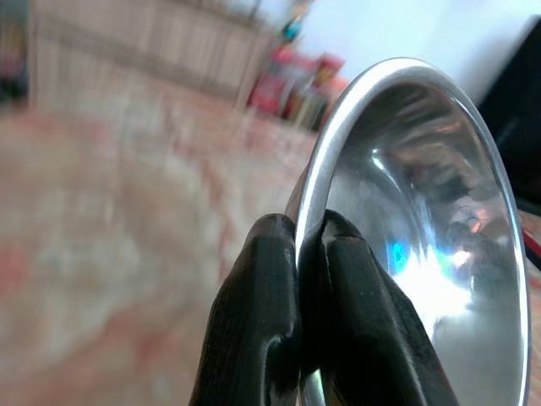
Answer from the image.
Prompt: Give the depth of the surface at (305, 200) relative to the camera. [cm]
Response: approximately 8.4 centimetres

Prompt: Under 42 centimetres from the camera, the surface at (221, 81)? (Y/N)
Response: N

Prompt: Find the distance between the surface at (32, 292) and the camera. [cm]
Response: approximately 24.7 centimetres

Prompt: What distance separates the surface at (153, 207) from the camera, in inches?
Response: approximately 15.4 inches

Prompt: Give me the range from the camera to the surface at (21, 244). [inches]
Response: approximately 11.1 inches

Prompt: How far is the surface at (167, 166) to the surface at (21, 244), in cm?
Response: approximately 23.6 centimetres

